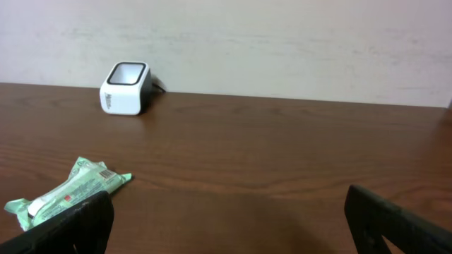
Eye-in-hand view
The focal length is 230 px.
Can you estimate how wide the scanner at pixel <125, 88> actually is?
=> 4.4 in wide.
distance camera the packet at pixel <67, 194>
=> It's 10.6 in away.
